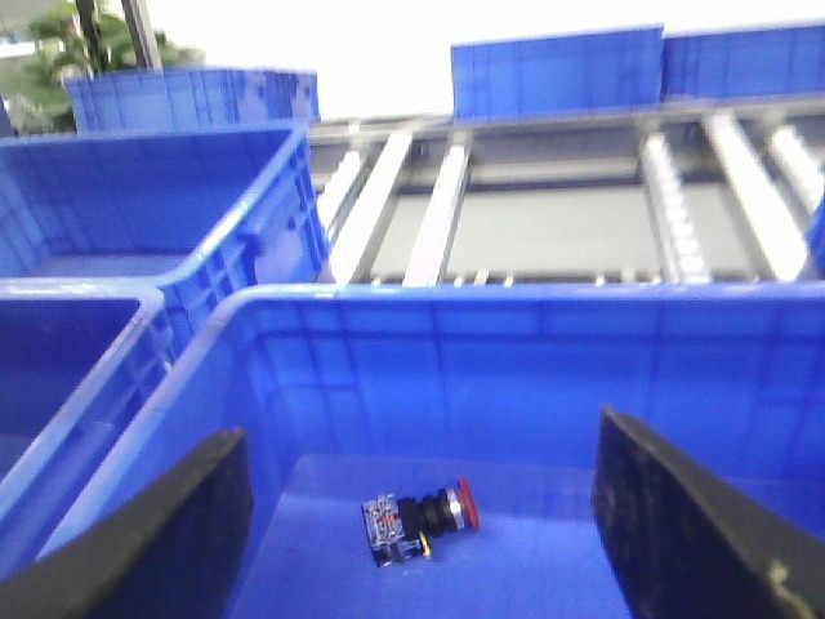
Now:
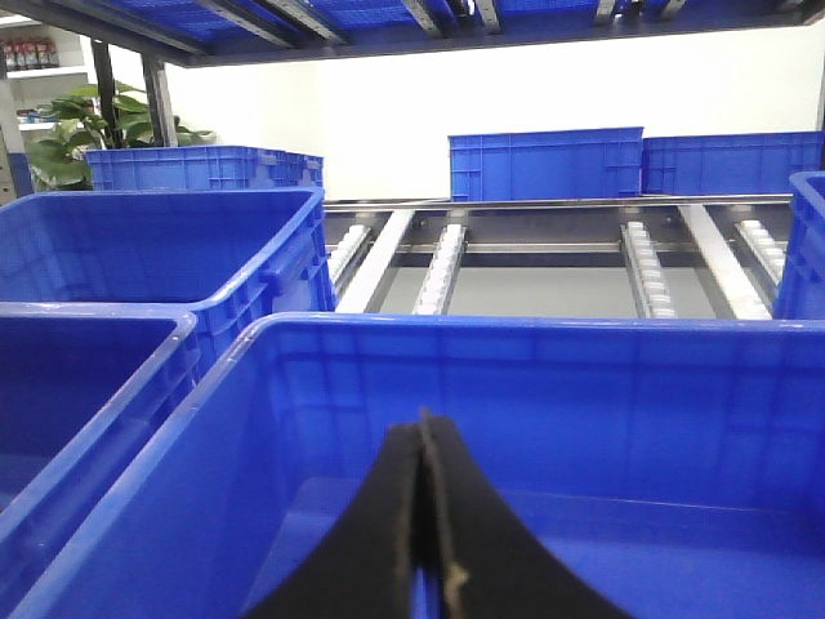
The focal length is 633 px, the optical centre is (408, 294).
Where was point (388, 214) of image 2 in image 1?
[384, 142]
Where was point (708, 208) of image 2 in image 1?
[734, 122]
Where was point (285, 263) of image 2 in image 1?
[265, 218]
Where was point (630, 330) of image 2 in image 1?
[652, 300]
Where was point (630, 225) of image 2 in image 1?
[649, 143]
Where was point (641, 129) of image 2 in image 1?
[660, 30]
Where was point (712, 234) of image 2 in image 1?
[738, 151]
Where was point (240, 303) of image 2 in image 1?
[215, 270]
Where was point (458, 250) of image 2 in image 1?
[461, 179]
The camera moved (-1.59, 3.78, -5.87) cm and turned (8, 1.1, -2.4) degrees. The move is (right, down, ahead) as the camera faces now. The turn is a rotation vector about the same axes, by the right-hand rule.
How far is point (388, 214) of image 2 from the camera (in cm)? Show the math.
Match in image 1: (384, 142)
Lens distortion: small
Corrected for the turn = (384, 142) rotated by (-8, -1.1, 2.4) degrees = (377, 232)
Parallax in y = 232 - 214 = 18 px
Pixels from centre = 232 - 294 = -62 px
Depth = (focal length * move down - pixels from centre * move ahead) / parallax = (633 * 3.78 - (-62) * (-5.87)) / 18 = (2392.74 - 363.94) / 18 = 2028.8 / 18 = 112.7 cm
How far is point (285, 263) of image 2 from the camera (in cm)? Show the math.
Match in image 1: (265, 218)
Lens distortion: small
Corrected for the turn = (265, 218) rotated by (-8, -1.1, 2.4) degrees = (255, 300)
Parallax in y = 300 - 263 = 37 px
Pixels from centre = 300 - 294 = 6 px
Depth = (focal length * move down - pixels from centre * move ahead) / parallax = (633 * 3.78 - 6 * (-5.87)) / 37 = (2392.74 - (-35.22)) / 37 = 2427.96 / 37 = 65.6 cm
